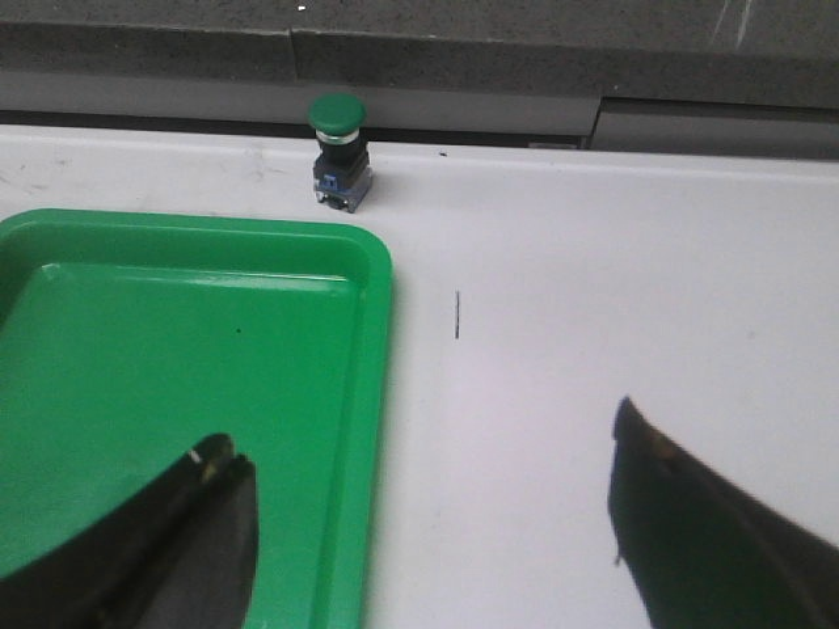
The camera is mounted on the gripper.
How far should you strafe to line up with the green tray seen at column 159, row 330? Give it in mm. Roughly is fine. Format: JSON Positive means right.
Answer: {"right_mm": -163}
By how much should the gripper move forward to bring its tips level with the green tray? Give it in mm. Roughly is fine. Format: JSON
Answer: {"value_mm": 268}
